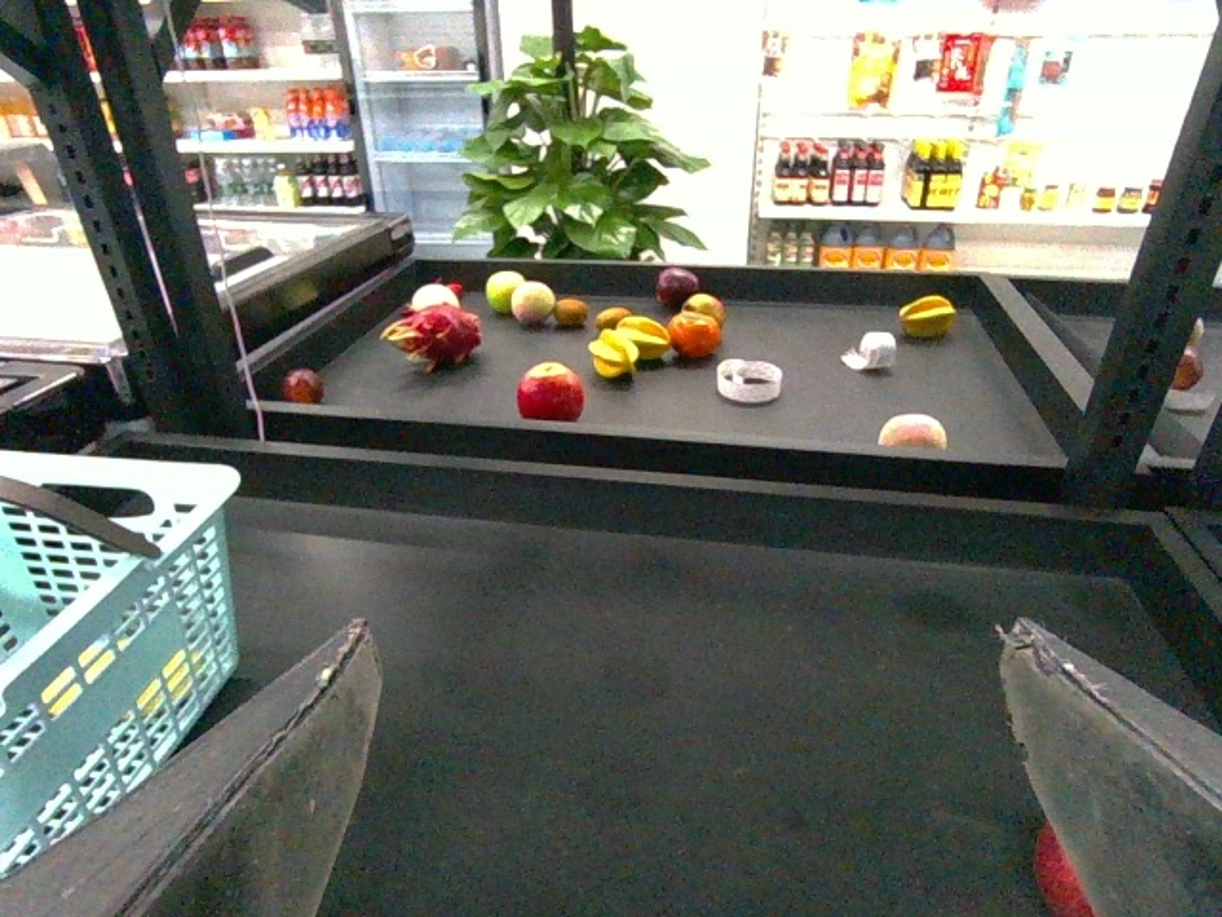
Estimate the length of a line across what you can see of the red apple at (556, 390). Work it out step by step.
Actual span ~ 8.8 cm
Edges: (518, 390), (583, 390)
Span in the image = 583 - 518 = 65 px
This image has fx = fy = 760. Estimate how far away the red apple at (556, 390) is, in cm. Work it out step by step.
Distance = focal length * actual span / span in the image = 760 * 8.8 / 65 = 102.9 cm
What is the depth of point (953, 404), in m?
1.094
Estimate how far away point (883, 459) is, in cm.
85.2
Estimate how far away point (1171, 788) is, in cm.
7.1
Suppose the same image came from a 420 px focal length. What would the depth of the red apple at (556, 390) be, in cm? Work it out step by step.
Distance = focal length * actual span / span in the image = 420 * 8.8 / 65 = 56.9 cm
